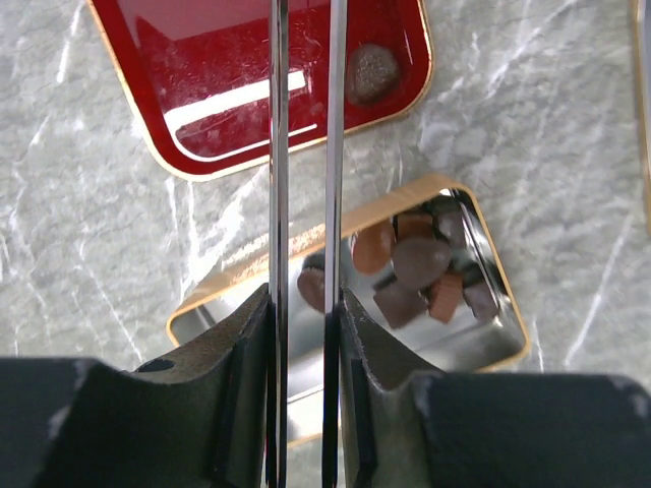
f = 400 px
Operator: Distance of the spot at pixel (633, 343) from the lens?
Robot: 282 millimetres.
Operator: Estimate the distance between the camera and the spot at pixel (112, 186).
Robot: 260 millimetres from the camera.
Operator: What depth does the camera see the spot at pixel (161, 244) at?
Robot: Around 271 millimetres.
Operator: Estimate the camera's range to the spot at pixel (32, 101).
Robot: 245 millimetres.
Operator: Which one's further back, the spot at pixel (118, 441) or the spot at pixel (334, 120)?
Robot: The spot at pixel (334, 120) sits farther back.
